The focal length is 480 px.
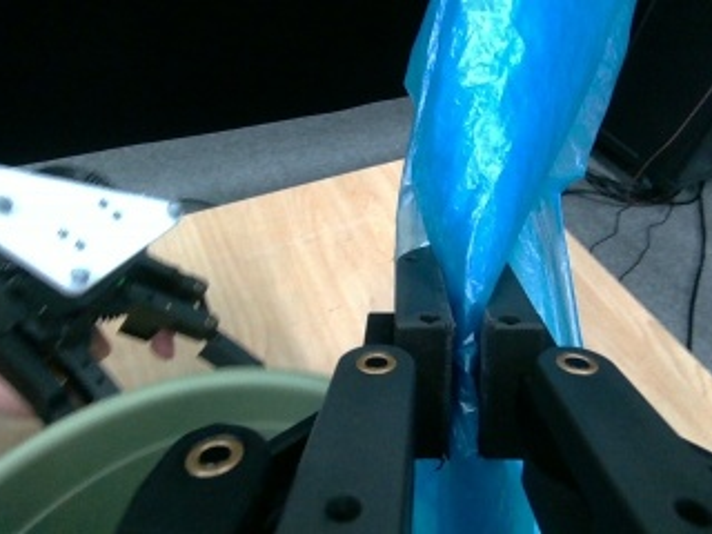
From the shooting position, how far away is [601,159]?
1.578 metres

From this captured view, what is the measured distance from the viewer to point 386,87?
4.996 ft

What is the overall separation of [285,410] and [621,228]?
1509 millimetres

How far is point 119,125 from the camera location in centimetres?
126.3

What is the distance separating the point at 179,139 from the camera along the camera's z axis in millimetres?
1401

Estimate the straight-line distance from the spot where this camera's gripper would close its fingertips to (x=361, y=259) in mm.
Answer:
384

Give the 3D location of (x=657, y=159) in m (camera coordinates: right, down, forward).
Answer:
(0.938, -0.336, 1.418)

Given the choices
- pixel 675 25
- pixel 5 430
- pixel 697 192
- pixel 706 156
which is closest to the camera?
pixel 5 430

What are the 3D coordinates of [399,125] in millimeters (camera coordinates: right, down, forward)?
(140, -446, 1521)

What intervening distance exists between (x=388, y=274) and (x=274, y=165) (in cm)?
95.8

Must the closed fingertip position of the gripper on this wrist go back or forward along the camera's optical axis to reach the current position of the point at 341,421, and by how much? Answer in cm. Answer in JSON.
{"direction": "back", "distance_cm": 5.1}

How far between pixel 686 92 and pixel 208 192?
132.7 centimetres

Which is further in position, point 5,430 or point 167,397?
point 5,430

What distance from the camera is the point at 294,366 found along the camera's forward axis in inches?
16.28

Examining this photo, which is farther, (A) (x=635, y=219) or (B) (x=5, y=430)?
(A) (x=635, y=219)

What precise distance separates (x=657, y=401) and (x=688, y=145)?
1.261 metres

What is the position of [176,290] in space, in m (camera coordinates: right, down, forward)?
(-0.097, 0.013, 0.273)

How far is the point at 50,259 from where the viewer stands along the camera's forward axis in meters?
0.186

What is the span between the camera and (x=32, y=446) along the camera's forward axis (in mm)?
169

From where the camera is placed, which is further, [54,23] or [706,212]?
[706,212]

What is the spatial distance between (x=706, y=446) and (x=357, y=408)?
0.443 metres

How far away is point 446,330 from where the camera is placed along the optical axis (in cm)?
7.9

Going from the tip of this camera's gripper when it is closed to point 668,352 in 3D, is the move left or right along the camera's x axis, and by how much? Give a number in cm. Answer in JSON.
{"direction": "right", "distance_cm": 27.6}

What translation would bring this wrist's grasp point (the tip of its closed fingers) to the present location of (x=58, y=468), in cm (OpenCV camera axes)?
(-12.2, 6.2, 6.6)

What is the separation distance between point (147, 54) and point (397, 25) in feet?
2.217

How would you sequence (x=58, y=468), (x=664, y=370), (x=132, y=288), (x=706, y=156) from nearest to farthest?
(x=58, y=468), (x=132, y=288), (x=664, y=370), (x=706, y=156)

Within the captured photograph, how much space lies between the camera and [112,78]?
1181 millimetres
